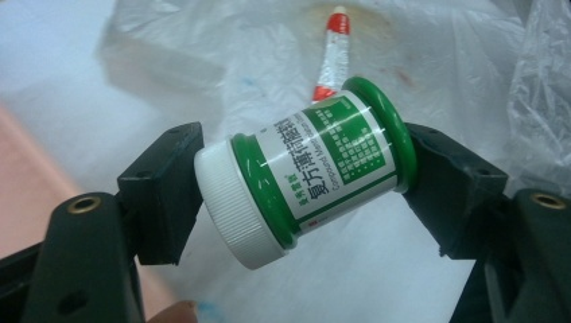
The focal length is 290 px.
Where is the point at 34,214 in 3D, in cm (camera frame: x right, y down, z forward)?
(-16.5, 3.5, 19.0)

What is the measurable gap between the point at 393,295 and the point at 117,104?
254mm

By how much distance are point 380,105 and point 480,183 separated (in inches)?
1.08

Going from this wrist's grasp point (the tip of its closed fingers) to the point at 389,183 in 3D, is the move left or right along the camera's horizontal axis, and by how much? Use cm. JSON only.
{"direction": "right", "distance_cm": 2.2}

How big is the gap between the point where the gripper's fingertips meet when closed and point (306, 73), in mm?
184

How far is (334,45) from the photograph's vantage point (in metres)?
0.281

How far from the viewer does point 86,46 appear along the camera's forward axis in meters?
0.278

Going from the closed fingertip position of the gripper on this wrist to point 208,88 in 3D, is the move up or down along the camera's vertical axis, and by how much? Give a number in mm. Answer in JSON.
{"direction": "up", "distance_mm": 60}

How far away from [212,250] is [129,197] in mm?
135

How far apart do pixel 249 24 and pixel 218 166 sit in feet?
0.905

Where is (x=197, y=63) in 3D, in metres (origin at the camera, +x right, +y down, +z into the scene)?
(-0.082, -0.091, 0.271)

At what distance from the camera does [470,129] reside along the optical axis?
251mm

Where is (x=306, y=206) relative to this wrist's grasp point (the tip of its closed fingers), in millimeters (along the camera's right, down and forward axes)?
(0, 15, -38)

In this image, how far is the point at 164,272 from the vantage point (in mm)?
178

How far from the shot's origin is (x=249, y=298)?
17.5 centimetres

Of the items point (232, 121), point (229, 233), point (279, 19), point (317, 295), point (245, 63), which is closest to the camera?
point (229, 233)

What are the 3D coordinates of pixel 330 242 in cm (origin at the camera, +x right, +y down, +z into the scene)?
(3.0, 5.4, 19.4)

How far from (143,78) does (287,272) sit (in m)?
0.207

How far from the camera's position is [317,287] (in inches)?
7.09

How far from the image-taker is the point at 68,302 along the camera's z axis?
0.138ft

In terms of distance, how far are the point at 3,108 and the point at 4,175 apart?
0.070 m

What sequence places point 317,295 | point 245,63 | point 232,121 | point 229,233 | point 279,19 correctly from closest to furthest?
point 229,233
point 317,295
point 232,121
point 245,63
point 279,19

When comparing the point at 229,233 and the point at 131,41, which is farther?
the point at 131,41

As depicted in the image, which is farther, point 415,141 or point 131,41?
point 131,41

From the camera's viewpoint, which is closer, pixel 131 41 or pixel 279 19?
pixel 131 41

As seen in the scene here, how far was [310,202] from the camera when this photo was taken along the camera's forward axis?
6.9cm

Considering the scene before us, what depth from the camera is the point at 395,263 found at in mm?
190
